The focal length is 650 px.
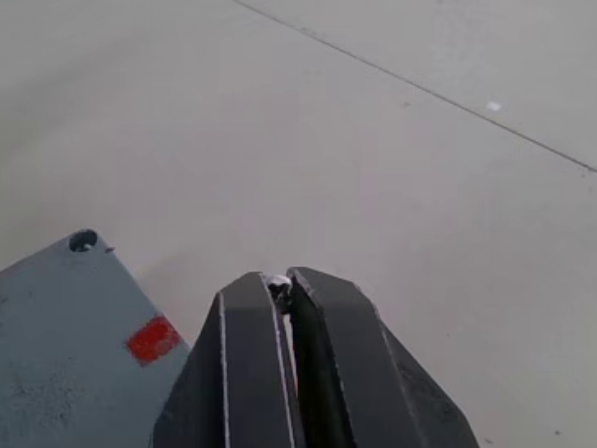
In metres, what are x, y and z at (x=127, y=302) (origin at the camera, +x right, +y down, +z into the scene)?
(-0.038, 0.017, 0.142)

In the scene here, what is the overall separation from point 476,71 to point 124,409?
0.754ft

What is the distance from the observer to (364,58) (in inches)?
12.23

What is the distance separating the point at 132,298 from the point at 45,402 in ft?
0.100

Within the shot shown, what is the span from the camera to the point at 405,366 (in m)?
0.073

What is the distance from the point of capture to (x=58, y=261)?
0.495 feet

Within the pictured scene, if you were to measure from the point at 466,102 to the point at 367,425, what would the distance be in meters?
0.238

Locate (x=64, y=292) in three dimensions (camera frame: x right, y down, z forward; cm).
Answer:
(-5.4, 1.6, 14.4)

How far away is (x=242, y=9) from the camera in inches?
13.82

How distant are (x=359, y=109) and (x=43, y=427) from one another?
0.199 metres

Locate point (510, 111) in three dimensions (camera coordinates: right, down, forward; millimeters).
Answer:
(84, -45, 277)

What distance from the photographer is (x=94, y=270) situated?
5.86 inches

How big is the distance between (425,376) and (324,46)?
266 mm

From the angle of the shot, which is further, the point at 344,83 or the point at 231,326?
the point at 344,83

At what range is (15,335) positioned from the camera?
13.5 cm

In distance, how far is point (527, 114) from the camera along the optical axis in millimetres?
274

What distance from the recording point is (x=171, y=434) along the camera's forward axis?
0.210ft

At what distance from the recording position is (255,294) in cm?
8.2
